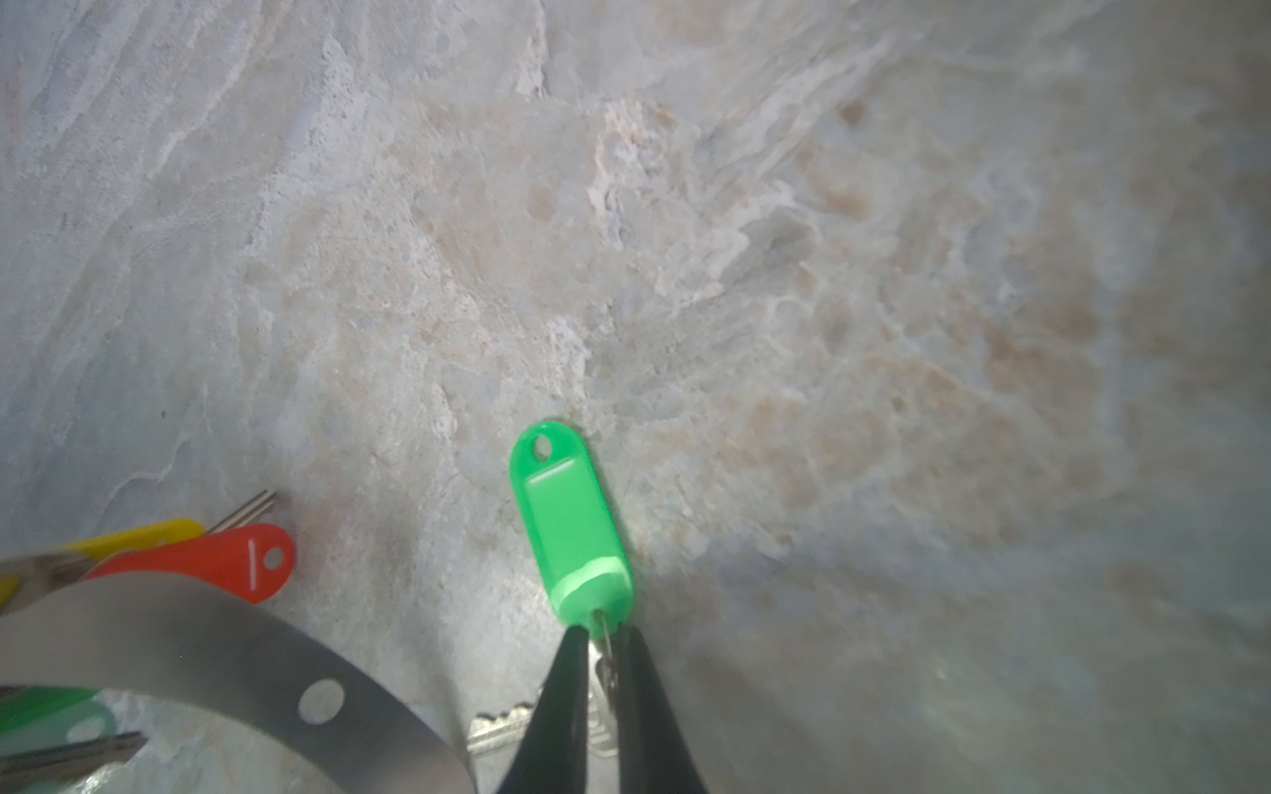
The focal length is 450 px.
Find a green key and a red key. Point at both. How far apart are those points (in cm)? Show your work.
Green key: pixel (580, 555), depth ≈ 10.2 cm
Red key: pixel (245, 560), depth ≈ 13.1 cm
Offset in the image plane ≈ 10.0 cm
Depth offset = 13.1 − 10.2 = 2.9 cm
Total distance = √(offset in the image plane² + depth offset²) = √(10.0² + 2.9²) = 10.4 cm
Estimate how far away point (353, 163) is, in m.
0.141
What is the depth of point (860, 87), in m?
0.090
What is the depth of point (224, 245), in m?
0.164
